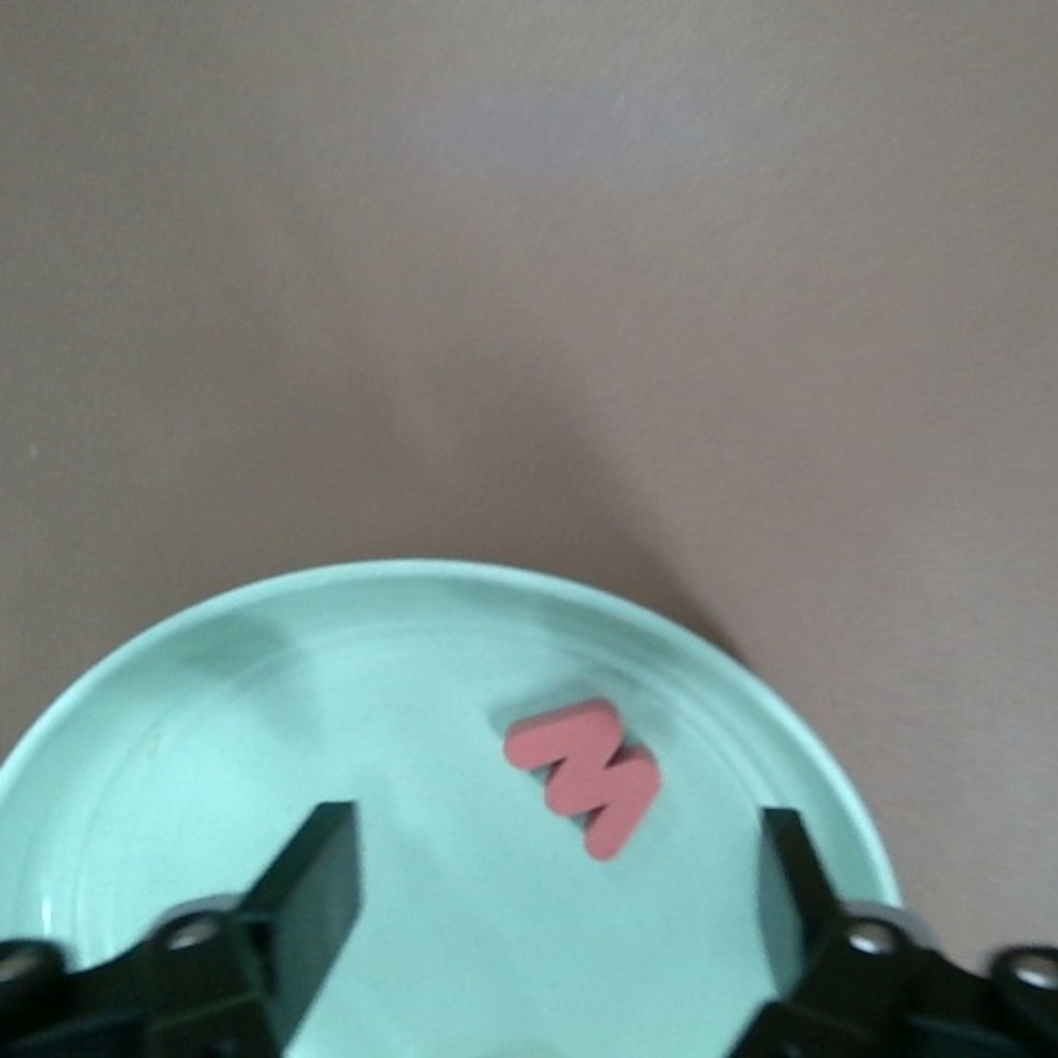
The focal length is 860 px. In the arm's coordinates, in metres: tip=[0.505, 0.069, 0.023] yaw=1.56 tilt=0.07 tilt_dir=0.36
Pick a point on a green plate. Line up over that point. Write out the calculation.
Green plate: pixel (175, 728)
Spot straight below the gripper: (566, 797)
Error right in the image ≈ -0.080 m
Error up in the image ≈ 0.018 m
Image right, in the arm's axes = (cos(yaw), sin(yaw)) = (cos(1.56), sin(1.56)) = (0.011, 1.000)
Image up, in the arm's axes = (-sin(yaw), cos(yaw)) = (-1.000, 0.011)
Move = error right · image right + error up · image up = -0.080 · (0.011, 1.000) + 0.018 · (-1.000, 0.011) = (-0.019, -0.080) m
Target = tip + move = (0.505, 0.069) + (-0.019, -0.080) = (0.486, -0.011) m
Length of the move = √((-0.019)² + (-0.080)²) = 0.082 m
Lined up before moving (within 0.02 m)? 0.082 ≥ 0.02, so no
